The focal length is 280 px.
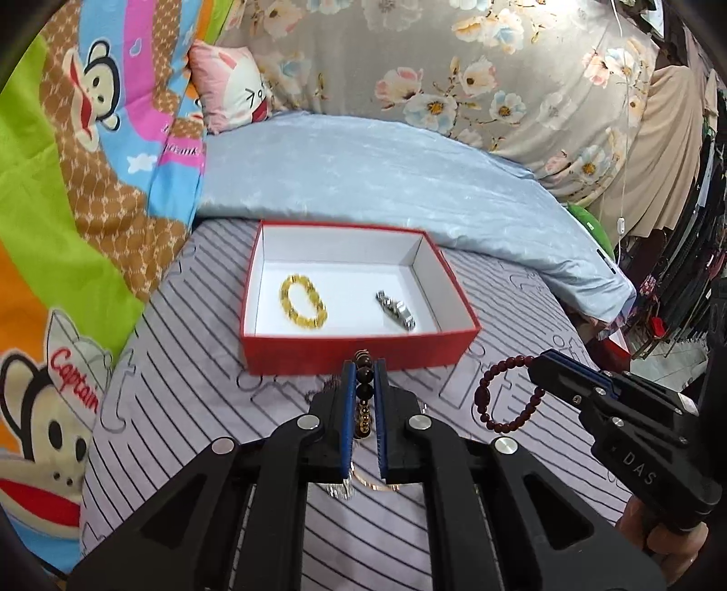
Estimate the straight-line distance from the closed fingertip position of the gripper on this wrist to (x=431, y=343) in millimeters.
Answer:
143

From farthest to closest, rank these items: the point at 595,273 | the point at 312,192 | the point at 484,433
the point at 595,273 > the point at 312,192 > the point at 484,433

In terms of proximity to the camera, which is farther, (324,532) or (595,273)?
(595,273)

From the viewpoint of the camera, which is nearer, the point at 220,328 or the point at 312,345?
the point at 312,345

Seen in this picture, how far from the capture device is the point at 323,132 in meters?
0.804

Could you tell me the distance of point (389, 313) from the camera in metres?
0.340

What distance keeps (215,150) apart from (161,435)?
647 mm

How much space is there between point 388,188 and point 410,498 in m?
0.530

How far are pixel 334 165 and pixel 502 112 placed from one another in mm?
884

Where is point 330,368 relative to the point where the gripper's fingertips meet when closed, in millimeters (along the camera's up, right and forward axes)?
(-35, -31, 129)

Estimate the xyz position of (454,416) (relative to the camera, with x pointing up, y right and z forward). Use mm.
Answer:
(-124, 94, 260)

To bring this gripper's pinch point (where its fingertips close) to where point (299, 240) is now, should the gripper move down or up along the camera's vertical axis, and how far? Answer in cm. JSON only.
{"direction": "up", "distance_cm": 10.8}

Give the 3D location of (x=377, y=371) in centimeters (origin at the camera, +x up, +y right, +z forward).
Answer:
(-3.1, 0.6, 11.2)

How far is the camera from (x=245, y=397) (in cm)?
23.2

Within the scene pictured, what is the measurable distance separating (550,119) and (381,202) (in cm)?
105.8

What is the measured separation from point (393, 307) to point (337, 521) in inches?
9.61

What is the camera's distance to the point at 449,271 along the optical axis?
0.329 m

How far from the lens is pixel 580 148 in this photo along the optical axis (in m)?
0.847

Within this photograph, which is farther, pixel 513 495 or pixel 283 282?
pixel 283 282

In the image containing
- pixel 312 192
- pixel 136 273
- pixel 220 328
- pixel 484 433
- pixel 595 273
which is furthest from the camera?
pixel 595 273

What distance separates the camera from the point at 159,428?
7.20 inches

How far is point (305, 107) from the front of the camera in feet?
3.086

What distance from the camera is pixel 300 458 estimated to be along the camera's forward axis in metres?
0.065

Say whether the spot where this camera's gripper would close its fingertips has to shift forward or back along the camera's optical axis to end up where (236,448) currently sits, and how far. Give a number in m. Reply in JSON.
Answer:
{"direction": "back", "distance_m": 0.066}

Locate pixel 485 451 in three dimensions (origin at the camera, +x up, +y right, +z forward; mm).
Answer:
(-45, 35, 66)

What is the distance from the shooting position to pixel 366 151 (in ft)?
2.371

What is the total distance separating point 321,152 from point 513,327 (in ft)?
1.967
